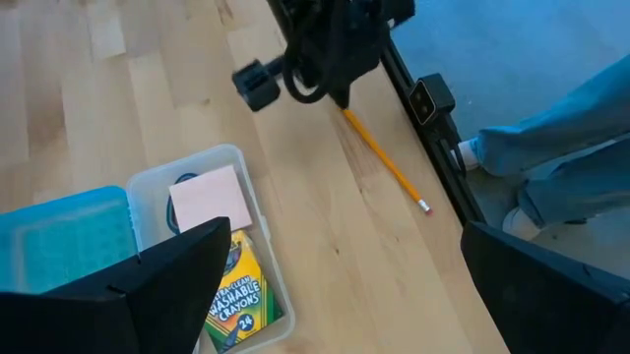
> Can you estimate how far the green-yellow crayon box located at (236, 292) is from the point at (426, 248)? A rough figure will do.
8 in
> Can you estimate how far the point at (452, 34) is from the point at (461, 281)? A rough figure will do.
53 in
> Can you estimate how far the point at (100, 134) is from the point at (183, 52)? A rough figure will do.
6 in
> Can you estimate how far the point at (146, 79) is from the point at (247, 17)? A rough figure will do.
7 in
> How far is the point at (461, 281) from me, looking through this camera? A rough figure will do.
14 in
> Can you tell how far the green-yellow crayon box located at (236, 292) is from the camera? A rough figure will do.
12 in
